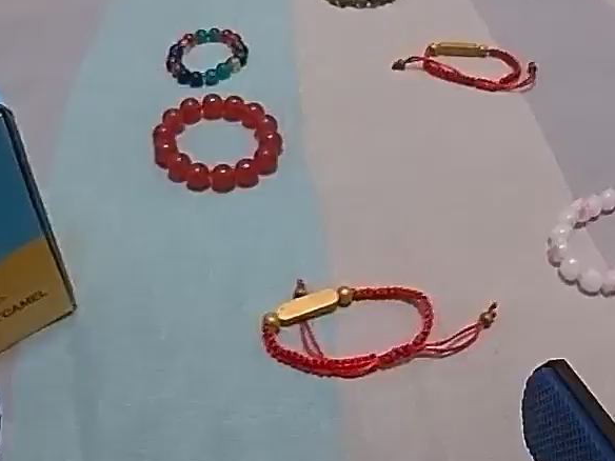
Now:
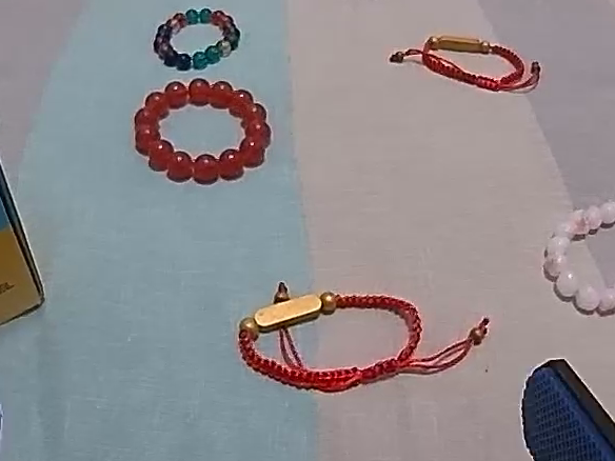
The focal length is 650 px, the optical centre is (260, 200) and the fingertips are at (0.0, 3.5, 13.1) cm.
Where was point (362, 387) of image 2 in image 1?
[380, 373]
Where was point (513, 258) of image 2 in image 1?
[518, 246]
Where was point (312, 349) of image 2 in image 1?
[332, 339]
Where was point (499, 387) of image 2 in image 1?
[509, 368]
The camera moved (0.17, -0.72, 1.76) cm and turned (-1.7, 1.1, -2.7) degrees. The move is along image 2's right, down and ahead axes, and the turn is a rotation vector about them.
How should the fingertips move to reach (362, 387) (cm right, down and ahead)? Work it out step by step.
In image 1: (380, 373)
Lens distortion: small
Corrected for the turn = (380, 373) rotated by (1.7, -1.1, 2.7) degrees = (359, 357)
Disparity in y = 357 - 387 = -30 px
Pixels from centre = 357 - 200 = 157 px
Depth = (focal length · move down - pixels from centre · move ahead) / disparity = (650 · (-0.72) - 157 · 1.76) / (-30) = (-468 - 276.32) / (-30) = -744.32 / (-30) = 24.8 cm
Right of the camera ≈ 4.1 cm
Down from the camera ≈ 7.4 cm
From the fingertips = (right, down, depth) - fingertips = (4.1, 7.4, 24.8) - (0.0, 3.5, 13.1) = (4.1, 3.9, 11.7) cm
Between the fingers? no
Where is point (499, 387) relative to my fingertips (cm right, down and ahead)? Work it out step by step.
In image 1: (509, 368)
Lens distortion: noticeable, but triangulation still works here
Corrected for the turn = (509, 368) rotated by (1.7, -1.1, 2.7) degrees = (485, 358)
Disparity in y = 358 - 387 = -29 px
Pixels from centre = 358 - 200 = 158 px
Depth = (focal length · move down - pixels from centre · move ahead) / disparity = (650 · (-0.72) - 158 · 1.76) / (-29) = (-468 - 278.08) / (-29) = -746.08 / (-29) = 25.7 cm
Right of the camera ≈ 10.3 cm
Down from the camera ≈ 8.0 cm
From the fingertips = (right, down, depth) - fingertips = (10.3, 8.0, 25.7) - (0.0, 3.5, 13.1) = (10.3, 4.5, 12.6) cm
Between the fingers? no
